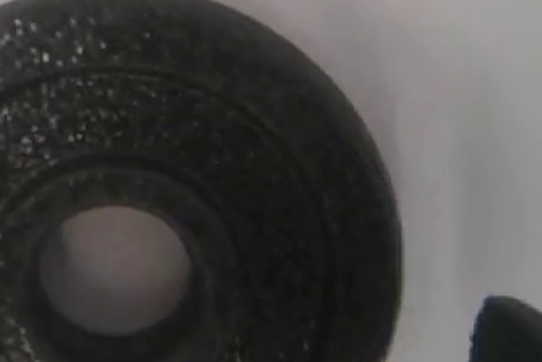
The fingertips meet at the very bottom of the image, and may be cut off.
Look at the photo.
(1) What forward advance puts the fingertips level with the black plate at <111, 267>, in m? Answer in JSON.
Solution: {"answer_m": 0.030}
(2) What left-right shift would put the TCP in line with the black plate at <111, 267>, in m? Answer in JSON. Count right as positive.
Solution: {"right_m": -0.010}
